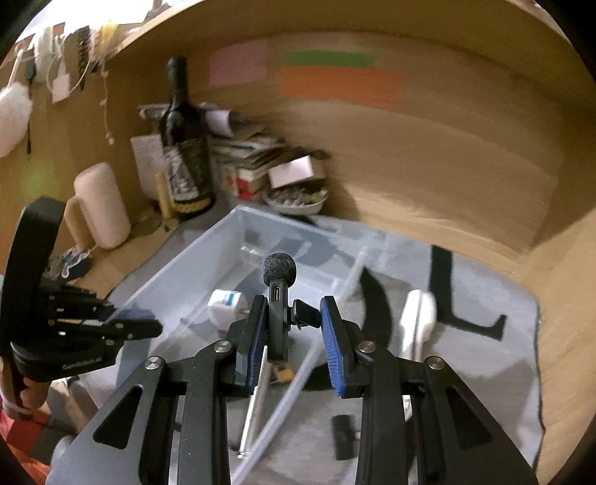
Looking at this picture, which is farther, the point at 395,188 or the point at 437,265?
the point at 395,188

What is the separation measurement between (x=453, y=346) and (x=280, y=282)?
0.760 ft

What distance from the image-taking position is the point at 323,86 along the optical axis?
12.21 inches

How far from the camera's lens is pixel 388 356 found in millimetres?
69

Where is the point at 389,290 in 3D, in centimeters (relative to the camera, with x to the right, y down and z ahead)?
(12.7, 5.5, 27.4)

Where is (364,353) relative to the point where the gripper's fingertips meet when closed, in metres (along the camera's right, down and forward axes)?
(0.025, 0.001, -0.057)

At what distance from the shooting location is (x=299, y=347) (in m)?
0.216

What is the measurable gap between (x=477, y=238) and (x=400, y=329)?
0.826ft

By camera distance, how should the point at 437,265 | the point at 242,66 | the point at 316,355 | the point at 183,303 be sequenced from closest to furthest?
the point at 316,355 < the point at 183,303 < the point at 437,265 < the point at 242,66

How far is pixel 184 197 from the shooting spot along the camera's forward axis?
1.055 feet

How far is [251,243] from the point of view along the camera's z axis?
0.303m

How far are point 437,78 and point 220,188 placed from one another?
0.402 m

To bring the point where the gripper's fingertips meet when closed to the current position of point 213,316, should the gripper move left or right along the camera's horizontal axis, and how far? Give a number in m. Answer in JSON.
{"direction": "left", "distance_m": 0.078}

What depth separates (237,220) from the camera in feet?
0.916

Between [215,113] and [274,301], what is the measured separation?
308 millimetres

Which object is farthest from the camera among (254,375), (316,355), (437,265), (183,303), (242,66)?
(242,66)

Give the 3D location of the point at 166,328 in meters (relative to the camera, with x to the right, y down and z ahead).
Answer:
(-0.141, 0.091, 0.223)

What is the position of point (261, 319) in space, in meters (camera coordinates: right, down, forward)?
(-0.013, 0.032, 0.099)

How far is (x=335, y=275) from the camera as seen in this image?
0.865ft

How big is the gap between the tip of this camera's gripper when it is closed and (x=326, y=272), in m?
0.146

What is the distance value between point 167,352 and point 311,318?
0.584ft

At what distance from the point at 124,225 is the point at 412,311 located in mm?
473

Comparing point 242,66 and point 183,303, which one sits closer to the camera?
point 183,303

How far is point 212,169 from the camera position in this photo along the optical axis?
1.120ft

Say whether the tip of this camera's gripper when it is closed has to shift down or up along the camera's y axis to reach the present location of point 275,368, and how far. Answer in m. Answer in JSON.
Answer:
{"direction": "down", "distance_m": 0.071}

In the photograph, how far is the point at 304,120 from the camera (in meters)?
0.363

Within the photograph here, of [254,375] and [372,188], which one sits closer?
[254,375]
